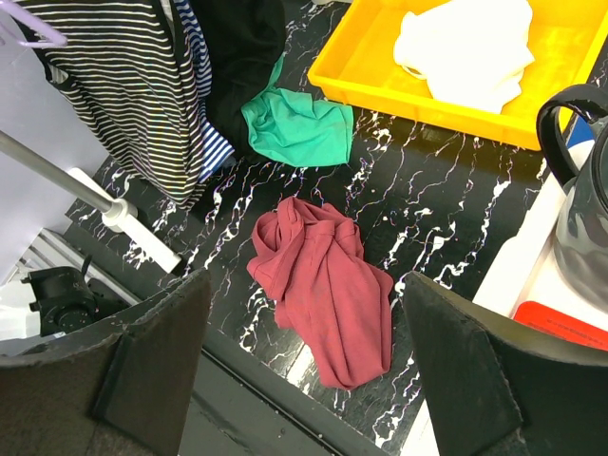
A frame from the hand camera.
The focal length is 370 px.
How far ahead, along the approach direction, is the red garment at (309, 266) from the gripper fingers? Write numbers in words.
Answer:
Nineteen centimetres
